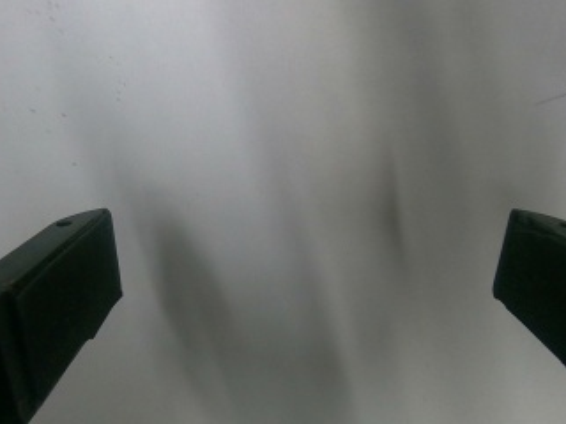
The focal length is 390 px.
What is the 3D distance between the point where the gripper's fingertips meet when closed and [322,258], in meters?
0.01

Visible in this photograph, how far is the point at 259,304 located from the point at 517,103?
0.10 metres

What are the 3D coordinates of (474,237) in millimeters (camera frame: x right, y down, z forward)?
(63, 8, 127)

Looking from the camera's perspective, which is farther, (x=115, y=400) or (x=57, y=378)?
(x=115, y=400)

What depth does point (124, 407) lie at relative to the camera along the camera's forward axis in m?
0.13

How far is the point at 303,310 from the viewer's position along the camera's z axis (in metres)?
0.13

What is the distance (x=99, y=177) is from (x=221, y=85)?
0.04 metres

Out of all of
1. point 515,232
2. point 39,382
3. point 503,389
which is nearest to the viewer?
point 39,382

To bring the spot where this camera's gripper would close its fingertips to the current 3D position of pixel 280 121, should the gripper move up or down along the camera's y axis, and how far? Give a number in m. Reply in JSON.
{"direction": "up", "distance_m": 0.033}

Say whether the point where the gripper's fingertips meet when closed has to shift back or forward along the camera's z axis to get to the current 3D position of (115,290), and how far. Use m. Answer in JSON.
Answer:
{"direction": "back", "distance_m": 0.024}

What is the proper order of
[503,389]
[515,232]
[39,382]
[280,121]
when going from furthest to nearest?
1. [503,389]
2. [280,121]
3. [515,232]
4. [39,382]

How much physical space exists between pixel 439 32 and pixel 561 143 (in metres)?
0.05

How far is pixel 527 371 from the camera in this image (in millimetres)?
139

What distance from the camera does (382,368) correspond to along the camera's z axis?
0.437 feet

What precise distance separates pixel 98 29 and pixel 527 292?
124 mm

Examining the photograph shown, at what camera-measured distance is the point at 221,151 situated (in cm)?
11.3

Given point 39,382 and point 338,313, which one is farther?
point 338,313

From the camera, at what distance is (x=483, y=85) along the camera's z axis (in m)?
0.12

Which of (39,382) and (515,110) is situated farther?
(515,110)

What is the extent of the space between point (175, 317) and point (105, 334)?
0.076 ft

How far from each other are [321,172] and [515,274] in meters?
0.06

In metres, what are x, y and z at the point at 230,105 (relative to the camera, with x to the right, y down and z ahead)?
(-0.015, -0.031, 0.111)

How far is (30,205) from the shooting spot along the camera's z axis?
11.0 centimetres

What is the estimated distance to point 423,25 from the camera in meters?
0.11

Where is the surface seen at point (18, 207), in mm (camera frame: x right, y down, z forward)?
(-78, -1, 110)

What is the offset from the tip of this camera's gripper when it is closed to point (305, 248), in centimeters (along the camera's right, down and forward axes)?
(0.1, 0.5, 0.9)

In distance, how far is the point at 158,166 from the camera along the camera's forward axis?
0.367 feet
